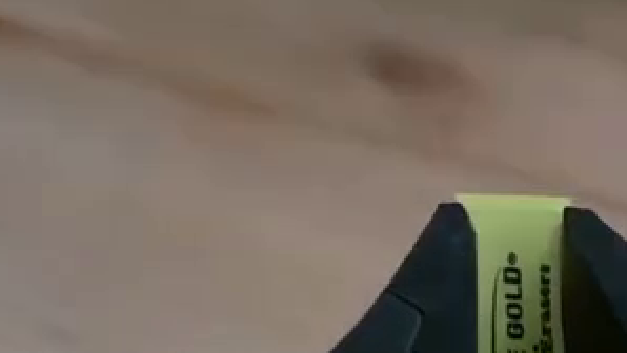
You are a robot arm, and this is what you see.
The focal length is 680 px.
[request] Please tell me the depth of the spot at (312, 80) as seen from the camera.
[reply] ~22.4 cm.
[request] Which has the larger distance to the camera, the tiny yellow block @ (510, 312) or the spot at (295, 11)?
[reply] The spot at (295, 11).
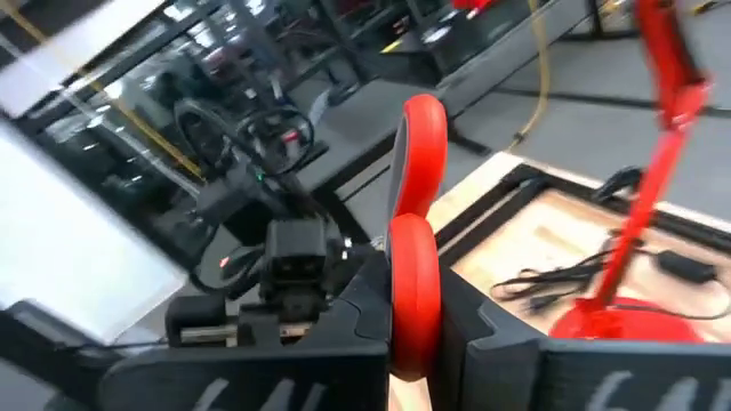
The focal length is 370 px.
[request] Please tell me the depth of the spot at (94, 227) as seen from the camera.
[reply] ~302.2 cm.
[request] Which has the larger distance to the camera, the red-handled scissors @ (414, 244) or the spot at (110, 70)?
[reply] The spot at (110, 70).
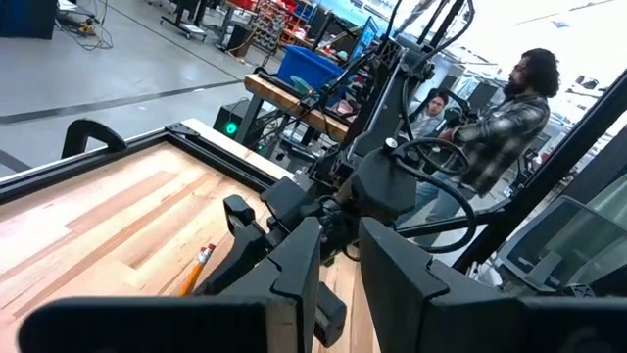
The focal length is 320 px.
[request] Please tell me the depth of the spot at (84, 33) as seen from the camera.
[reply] ~347.6 cm.
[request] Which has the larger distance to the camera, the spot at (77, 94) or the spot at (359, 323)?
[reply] The spot at (77, 94).
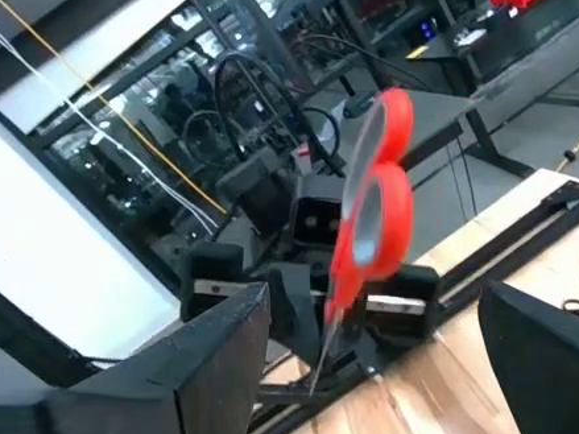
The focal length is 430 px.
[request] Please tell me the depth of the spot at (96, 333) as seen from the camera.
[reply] ~350.8 cm.
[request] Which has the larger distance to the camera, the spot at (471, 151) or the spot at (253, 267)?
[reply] The spot at (471, 151).
